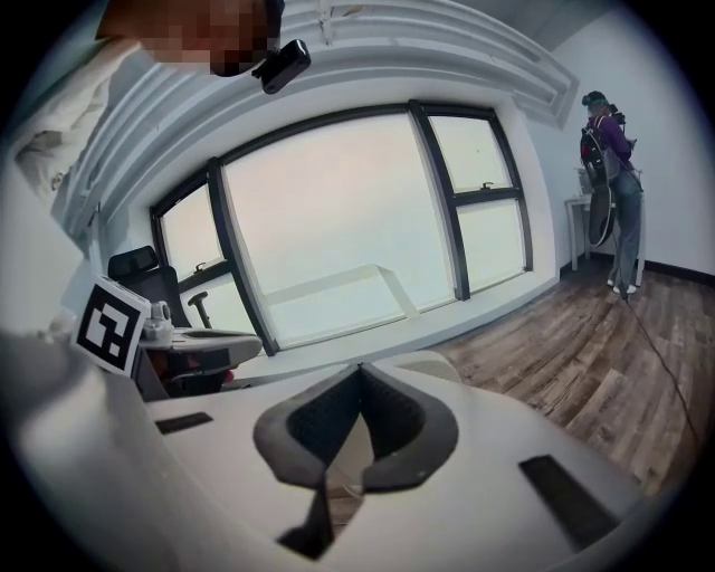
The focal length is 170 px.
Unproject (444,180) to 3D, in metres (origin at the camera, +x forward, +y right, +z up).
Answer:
(1.081, 0.647, 0.766)

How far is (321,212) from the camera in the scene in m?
1.16

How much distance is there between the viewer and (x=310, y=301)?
1.27 metres

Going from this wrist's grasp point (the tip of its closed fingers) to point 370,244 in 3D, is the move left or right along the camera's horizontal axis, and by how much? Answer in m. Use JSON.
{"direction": "right", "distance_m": 0.092}

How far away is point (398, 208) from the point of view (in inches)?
46.84

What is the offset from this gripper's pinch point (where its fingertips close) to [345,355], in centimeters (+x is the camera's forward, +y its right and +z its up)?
(94.2, -7.9, -43.9)

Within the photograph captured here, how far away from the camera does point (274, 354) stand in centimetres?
123.9

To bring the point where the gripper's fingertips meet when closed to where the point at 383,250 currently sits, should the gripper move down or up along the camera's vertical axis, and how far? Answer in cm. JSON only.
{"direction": "up", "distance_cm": 28.3}

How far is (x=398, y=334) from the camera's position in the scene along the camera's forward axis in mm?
1126

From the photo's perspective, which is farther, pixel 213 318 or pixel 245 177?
pixel 213 318

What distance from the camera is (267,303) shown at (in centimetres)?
125.6

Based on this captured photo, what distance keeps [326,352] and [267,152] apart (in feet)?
5.29

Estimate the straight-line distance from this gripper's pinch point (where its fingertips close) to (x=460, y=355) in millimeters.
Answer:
1011

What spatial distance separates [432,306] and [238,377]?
1634 mm

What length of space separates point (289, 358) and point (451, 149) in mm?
2140

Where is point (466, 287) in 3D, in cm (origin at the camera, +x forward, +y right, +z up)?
(123.6, 88.1, -5.3)

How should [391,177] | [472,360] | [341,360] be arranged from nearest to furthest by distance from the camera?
[472,360]
[341,360]
[391,177]

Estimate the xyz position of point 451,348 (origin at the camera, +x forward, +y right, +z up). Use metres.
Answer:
(0.923, 0.577, -0.415)

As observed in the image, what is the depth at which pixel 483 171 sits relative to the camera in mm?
1132

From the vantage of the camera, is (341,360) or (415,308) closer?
(341,360)

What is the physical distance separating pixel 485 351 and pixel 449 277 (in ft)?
2.25

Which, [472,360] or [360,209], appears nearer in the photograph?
[472,360]

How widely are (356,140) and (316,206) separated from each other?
619mm

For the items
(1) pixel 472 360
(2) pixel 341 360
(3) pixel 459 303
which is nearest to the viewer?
(1) pixel 472 360

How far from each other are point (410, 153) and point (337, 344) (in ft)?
5.23

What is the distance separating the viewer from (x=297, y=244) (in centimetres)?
119.0

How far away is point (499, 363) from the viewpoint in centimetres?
66.3
